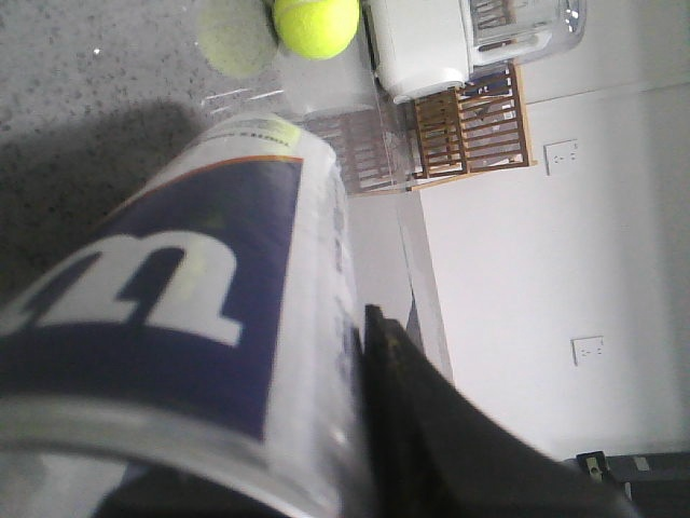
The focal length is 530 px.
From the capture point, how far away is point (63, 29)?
0.590 ft

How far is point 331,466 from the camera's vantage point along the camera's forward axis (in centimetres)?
7.9

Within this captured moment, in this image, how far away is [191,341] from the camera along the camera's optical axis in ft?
0.268

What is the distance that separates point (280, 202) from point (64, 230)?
0.077 metres

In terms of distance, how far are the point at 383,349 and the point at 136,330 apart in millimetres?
46

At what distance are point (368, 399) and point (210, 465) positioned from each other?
4.1cm

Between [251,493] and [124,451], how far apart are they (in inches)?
0.66

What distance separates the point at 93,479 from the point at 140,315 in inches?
1.00

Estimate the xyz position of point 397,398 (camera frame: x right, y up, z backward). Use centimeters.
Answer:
(0.8, -2.7, -8.8)

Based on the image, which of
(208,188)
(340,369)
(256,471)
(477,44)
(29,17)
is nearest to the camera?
(256,471)

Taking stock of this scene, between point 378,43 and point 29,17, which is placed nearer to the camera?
point 29,17

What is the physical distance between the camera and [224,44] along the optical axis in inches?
12.07

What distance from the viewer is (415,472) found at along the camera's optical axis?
7.3 cm

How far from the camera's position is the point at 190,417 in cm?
7.1

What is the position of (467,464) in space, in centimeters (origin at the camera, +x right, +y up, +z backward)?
(1.5, -2.9, -6.7)

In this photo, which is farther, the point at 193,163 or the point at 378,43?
the point at 378,43

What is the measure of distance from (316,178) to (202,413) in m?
0.107

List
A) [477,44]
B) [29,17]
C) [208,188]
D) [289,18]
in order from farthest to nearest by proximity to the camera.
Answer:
1. [477,44]
2. [289,18]
3. [29,17]
4. [208,188]

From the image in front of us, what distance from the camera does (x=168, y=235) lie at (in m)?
0.108

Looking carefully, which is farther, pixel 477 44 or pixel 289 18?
pixel 477 44

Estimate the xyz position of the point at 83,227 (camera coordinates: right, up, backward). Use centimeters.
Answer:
(-8.6, 0.3, -17.5)

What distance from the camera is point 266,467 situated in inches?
2.77

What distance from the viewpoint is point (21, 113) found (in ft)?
0.517
